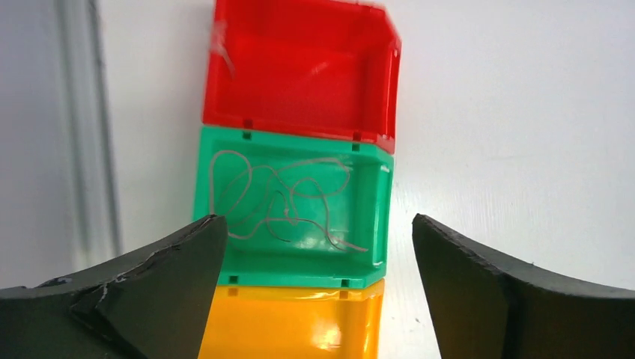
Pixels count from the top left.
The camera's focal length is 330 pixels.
### Please estimate how far the spot at 344,261 lies from the green bin at 383,195. Use centimeters. Leave out the unit.
7.7

